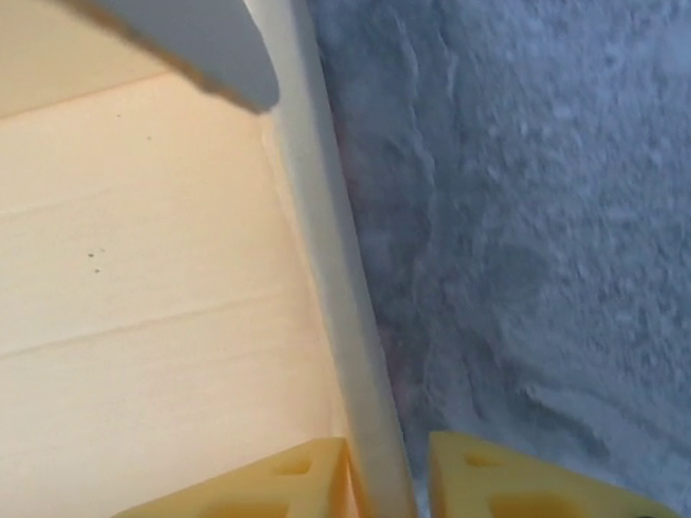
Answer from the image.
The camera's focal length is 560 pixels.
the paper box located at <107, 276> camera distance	121 millimeters
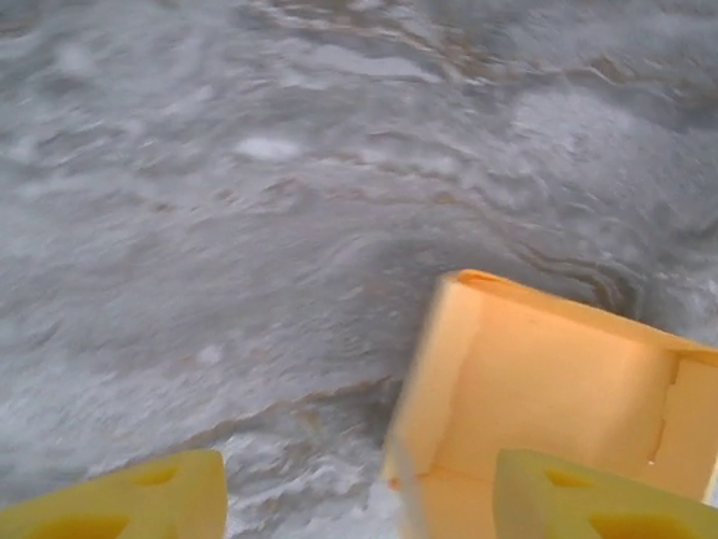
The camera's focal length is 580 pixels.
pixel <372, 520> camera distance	311 millimeters
